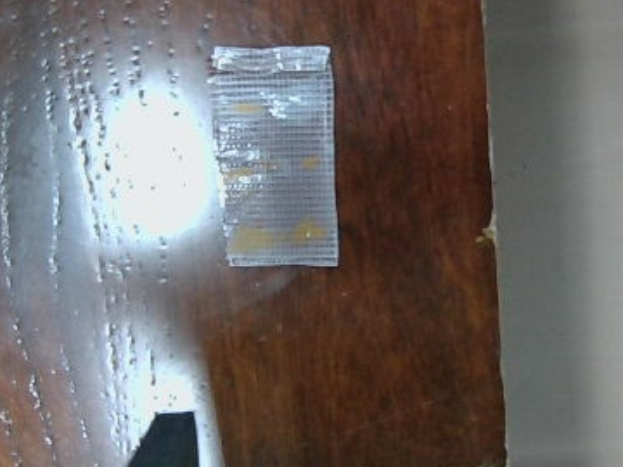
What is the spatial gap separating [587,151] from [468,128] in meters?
0.23

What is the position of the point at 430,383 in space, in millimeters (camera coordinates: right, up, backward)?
(34, -42, -232)

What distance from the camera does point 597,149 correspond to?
1.358 feet

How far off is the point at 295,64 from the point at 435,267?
6.7 cm

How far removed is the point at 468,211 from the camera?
21.7 cm

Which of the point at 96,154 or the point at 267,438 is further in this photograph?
the point at 267,438

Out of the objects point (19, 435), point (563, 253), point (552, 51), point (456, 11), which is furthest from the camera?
point (563, 253)

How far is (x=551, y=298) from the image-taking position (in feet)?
1.44

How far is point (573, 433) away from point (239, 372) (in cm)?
29.4

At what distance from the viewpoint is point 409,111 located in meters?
0.21

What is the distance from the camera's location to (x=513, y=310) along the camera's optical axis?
0.44 m

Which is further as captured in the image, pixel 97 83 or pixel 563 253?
pixel 563 253

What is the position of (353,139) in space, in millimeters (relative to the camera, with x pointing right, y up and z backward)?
(11, 25, -213)

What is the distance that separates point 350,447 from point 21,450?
0.311ft

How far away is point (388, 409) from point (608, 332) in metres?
0.25

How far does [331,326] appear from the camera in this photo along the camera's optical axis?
0.751 ft

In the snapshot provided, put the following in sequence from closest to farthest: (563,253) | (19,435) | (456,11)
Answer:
(456,11) < (19,435) < (563,253)

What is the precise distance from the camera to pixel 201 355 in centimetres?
23.4

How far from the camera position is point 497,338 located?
22.7 centimetres

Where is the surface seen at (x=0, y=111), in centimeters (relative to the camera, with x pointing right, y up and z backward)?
(-8.2, 3.2, -21.8)

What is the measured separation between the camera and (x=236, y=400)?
237 millimetres

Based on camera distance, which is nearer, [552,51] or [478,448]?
[478,448]

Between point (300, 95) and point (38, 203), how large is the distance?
0.08 m
